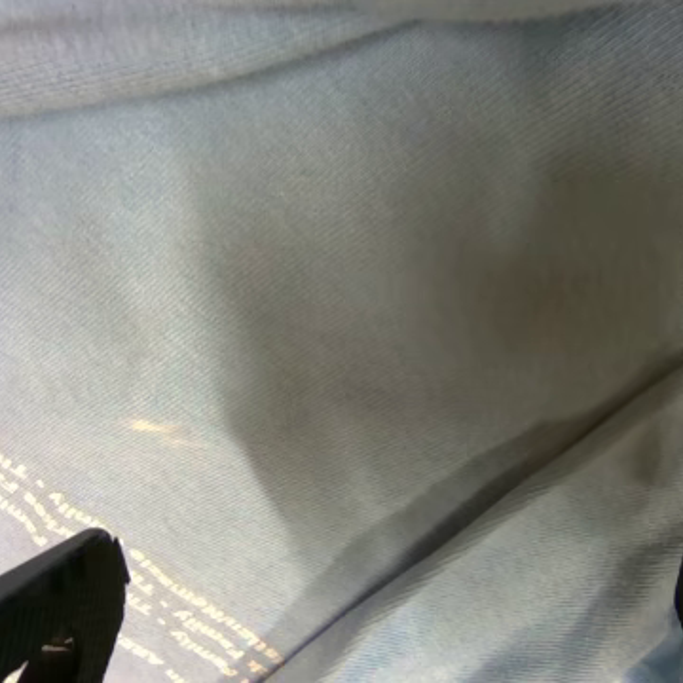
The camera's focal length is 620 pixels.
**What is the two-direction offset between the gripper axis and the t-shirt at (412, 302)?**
right 2 millimeters / up 33 millimeters

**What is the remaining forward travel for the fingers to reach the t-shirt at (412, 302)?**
28 millimeters

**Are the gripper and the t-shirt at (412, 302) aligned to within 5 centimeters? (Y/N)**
Y

